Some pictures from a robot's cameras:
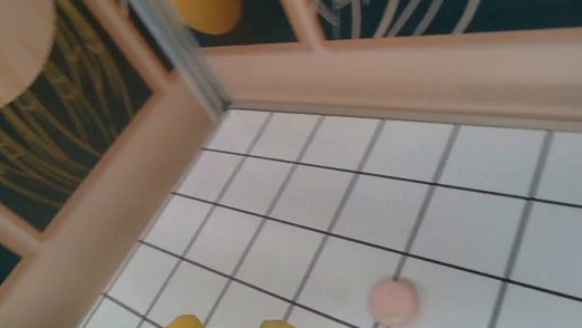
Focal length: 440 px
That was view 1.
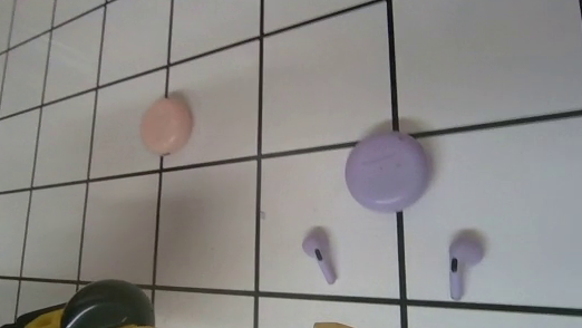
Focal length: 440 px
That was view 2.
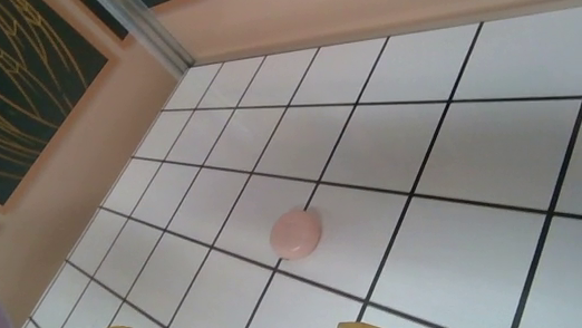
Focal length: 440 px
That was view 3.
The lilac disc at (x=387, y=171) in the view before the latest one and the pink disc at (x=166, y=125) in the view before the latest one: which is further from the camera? pink disc
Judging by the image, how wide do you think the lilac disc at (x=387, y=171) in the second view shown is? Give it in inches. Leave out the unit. 1.9
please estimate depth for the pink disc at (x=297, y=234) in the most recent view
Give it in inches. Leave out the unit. 16.0
